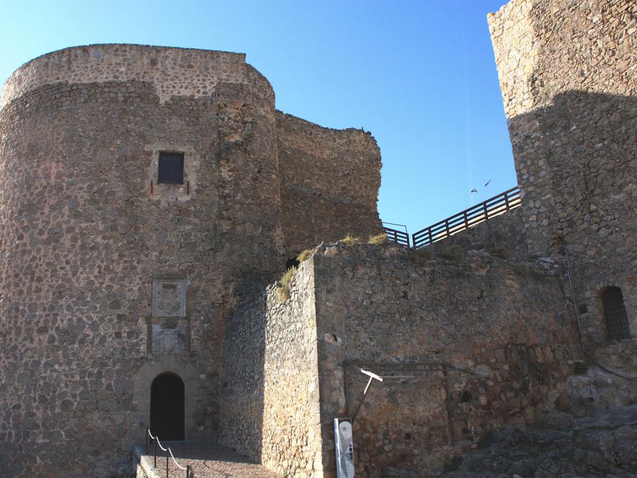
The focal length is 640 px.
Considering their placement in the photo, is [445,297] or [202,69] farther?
[202,69]

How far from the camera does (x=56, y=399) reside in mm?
13088

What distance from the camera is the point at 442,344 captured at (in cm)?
1101

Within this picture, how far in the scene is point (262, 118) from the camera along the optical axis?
54.5 ft

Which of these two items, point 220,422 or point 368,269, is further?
point 220,422

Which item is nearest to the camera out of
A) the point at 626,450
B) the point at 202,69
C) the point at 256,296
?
the point at 626,450

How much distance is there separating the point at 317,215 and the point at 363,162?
3248 millimetres

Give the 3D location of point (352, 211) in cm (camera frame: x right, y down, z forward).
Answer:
(109, -91, 2076)

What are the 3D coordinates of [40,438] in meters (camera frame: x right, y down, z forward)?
(-5.67, 4.06, 12.86)

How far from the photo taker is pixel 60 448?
12795mm

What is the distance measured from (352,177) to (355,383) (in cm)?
1210

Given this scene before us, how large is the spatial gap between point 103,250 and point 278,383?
5.59 meters

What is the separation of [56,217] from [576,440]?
37.9 ft

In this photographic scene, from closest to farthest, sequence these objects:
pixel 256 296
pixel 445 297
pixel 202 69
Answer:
pixel 445 297 → pixel 256 296 → pixel 202 69

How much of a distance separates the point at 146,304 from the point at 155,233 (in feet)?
5.53

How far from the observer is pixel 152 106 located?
1550 centimetres

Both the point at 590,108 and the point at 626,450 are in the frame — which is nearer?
the point at 626,450

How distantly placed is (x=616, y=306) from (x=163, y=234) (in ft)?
32.8

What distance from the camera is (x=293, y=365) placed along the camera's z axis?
10783 millimetres

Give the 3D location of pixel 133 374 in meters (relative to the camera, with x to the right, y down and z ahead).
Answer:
(-3.93, 2.88, 13.49)

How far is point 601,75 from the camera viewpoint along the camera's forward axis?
1414 centimetres

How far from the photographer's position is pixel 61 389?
13.2m

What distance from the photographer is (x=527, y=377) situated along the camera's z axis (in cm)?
1191
